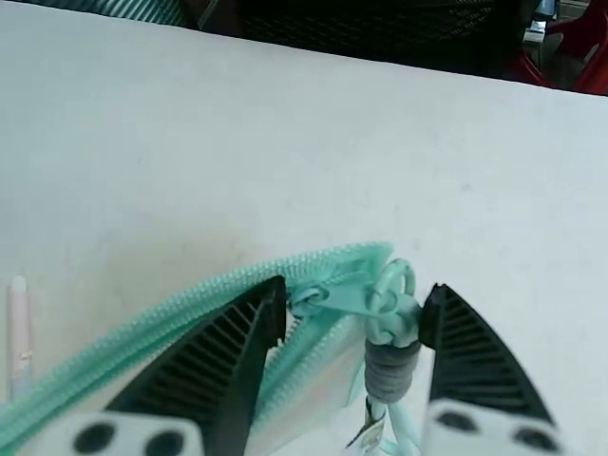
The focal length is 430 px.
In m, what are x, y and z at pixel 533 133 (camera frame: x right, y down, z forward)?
(0.174, -0.075, 0.340)

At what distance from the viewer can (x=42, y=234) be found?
1.024 feet

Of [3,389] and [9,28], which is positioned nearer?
[3,389]

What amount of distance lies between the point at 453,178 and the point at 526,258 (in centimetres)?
7.8

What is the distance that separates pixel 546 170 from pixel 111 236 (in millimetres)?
329

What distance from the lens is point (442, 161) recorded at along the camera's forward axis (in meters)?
0.33

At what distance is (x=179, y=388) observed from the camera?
0.273 ft

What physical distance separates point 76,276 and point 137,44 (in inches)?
7.99

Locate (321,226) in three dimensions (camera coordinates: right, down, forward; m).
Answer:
(0.006, -0.001, 0.314)

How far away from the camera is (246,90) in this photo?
1.154 ft

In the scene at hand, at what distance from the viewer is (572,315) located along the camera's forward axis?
29.5 centimetres

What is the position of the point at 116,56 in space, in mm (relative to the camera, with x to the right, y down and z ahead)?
(-166, -145, 363)

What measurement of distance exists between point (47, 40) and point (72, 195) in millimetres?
154

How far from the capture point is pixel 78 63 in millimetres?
361

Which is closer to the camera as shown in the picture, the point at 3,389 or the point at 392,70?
the point at 3,389

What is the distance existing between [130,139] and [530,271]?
0.32 m

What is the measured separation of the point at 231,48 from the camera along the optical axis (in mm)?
366

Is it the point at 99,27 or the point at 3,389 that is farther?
the point at 99,27

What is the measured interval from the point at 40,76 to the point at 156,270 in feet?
0.66

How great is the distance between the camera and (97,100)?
13.74 inches

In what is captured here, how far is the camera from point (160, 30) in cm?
37.2
